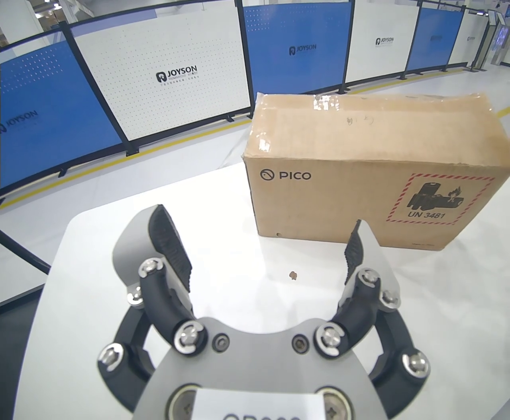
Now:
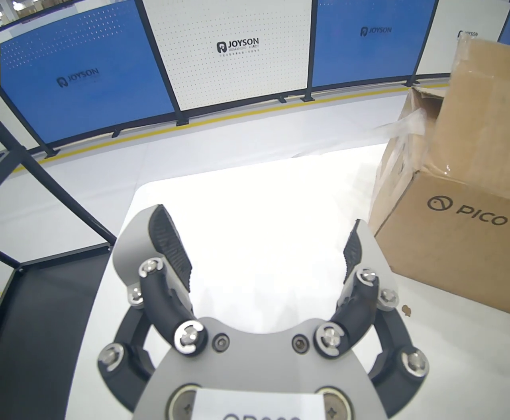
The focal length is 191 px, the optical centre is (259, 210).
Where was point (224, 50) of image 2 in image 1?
[164, 79]
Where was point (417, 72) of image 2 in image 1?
[346, 80]
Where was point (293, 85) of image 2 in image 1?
[237, 105]
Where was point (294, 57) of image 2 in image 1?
[233, 80]
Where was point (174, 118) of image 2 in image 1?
[123, 149]
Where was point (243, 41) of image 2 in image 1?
[181, 70]
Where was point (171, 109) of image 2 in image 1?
[118, 141]
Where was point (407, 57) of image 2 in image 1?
[334, 68]
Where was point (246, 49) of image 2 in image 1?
[186, 76]
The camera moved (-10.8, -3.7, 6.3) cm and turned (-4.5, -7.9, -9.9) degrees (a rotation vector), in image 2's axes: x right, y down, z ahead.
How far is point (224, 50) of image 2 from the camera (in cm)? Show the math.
In image 1: (164, 79)
Lens distortion: too large to triangulate
Depth by eye: about 176.1 cm
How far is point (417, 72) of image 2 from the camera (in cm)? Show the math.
In image 1: (346, 80)
Lens distortion: too large to triangulate
Depth by eye: about 235.0 cm
